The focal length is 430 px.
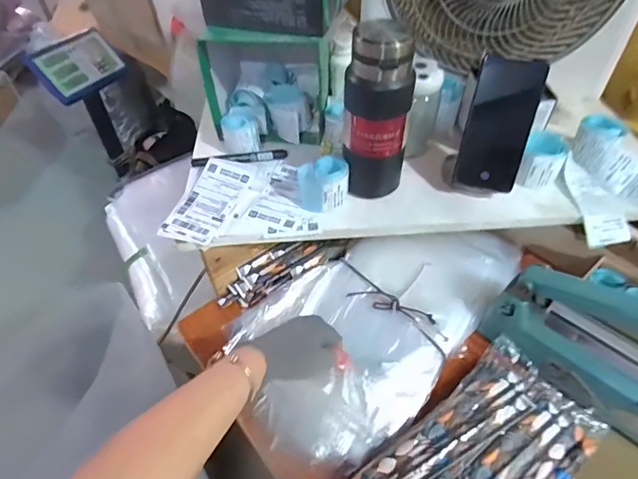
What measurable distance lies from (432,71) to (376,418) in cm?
43.7

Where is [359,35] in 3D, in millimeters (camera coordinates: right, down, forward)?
(44, -218, 462)

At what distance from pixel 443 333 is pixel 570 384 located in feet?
0.52

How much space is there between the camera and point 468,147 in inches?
22.06

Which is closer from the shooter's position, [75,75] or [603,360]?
[603,360]

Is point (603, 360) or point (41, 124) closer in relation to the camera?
point (603, 360)

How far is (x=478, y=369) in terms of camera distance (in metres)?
0.54

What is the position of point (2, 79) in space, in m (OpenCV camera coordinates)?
(-1.352, -0.680, 1.837)

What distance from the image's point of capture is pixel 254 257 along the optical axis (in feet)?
2.12

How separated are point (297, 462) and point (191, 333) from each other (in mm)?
217

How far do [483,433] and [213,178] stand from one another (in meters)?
0.46

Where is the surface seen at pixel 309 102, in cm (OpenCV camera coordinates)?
(-1.5, -21.9, 68.9)

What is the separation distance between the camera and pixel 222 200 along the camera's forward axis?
59.5 cm

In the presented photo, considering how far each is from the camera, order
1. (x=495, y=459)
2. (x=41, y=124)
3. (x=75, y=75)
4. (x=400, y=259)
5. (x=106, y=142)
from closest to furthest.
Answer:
(x=495, y=459) < (x=400, y=259) < (x=75, y=75) < (x=106, y=142) < (x=41, y=124)

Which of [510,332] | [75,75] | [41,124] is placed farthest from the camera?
[41,124]

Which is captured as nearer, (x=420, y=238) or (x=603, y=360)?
(x=603, y=360)

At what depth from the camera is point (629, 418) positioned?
1.598ft

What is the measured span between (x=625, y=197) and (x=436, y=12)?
37.1 centimetres

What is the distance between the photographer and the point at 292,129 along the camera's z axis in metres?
0.65

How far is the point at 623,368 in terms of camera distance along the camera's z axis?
478 mm

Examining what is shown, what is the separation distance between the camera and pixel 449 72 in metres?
0.68

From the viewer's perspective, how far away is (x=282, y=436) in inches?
19.90

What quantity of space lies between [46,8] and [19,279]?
1.20 meters
